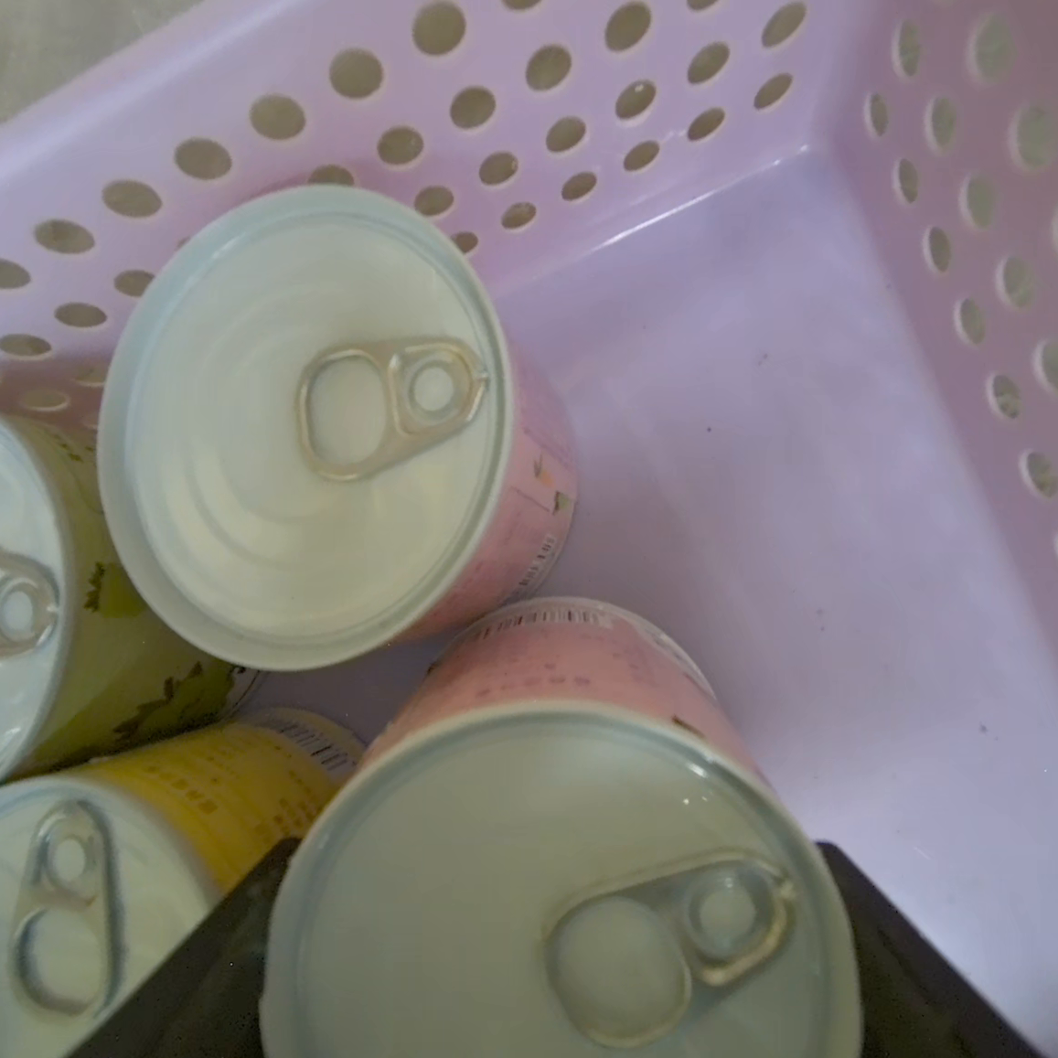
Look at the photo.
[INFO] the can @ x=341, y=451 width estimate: 7 cm
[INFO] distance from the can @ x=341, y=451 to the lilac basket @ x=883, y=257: 13 cm
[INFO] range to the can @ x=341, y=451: 10 cm
